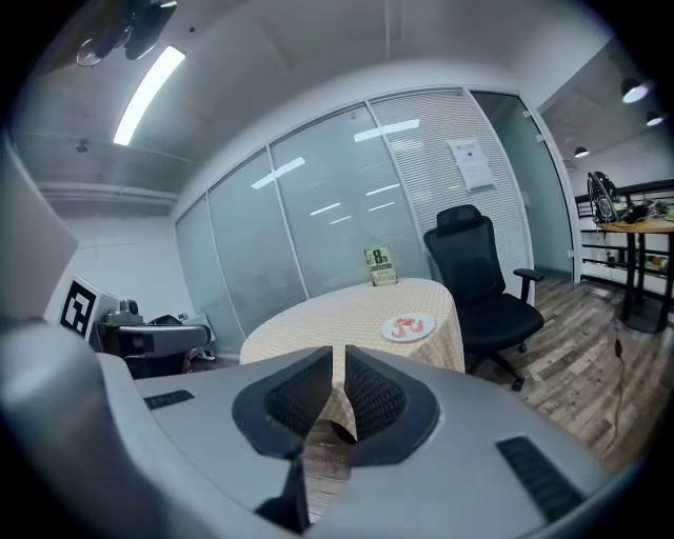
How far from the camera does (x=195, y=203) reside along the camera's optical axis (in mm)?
1738

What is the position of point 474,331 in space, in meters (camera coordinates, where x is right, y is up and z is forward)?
(0.718, -0.328, 0.664)

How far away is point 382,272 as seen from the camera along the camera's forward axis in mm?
968

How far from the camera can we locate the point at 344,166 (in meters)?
1.247

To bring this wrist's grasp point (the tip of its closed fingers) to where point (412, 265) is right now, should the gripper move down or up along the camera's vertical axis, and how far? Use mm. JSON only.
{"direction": "up", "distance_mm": 82}

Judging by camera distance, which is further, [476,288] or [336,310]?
[476,288]

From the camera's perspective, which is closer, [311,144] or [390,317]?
[390,317]

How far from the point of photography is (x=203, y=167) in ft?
5.310

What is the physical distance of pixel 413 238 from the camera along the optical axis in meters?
1.206

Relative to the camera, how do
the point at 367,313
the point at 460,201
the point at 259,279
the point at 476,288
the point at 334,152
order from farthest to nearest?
the point at 259,279
the point at 334,152
the point at 460,201
the point at 476,288
the point at 367,313

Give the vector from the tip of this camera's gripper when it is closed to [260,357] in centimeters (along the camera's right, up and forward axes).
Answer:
(-26.4, -25.2, 37.2)

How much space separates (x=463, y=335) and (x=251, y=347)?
3.386ft

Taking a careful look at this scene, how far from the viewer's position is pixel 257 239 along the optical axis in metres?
1.540

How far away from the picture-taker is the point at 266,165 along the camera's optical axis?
1.406 meters

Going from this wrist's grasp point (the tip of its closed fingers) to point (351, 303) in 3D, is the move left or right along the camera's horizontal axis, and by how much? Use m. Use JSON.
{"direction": "right", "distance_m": 0.072}

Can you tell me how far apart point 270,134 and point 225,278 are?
69.23 inches

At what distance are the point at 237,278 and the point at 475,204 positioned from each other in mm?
2496

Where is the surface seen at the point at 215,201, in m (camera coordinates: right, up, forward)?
(-1.561, 0.858, 1.631)

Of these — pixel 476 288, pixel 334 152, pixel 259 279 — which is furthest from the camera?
pixel 259 279

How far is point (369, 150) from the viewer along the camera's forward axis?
46.33 inches

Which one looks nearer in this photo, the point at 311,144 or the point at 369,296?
the point at 369,296

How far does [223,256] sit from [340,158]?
170.2cm

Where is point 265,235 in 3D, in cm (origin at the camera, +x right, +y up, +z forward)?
(-73.6, 34.4, 150.9)

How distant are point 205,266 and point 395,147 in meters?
2.604

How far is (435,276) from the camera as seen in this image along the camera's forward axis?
1.201 m

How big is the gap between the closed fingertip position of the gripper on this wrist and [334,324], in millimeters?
536

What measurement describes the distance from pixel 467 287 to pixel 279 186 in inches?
71.15
